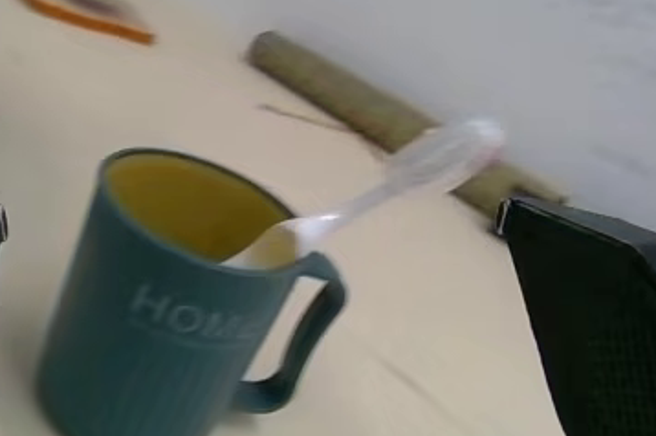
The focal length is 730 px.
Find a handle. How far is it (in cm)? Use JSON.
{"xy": [259, 398], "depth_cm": 26.6}
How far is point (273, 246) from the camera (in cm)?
22.9
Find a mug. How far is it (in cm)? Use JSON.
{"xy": [156, 330], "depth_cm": 22.1}
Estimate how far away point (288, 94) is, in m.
0.81
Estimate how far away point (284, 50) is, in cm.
82.1
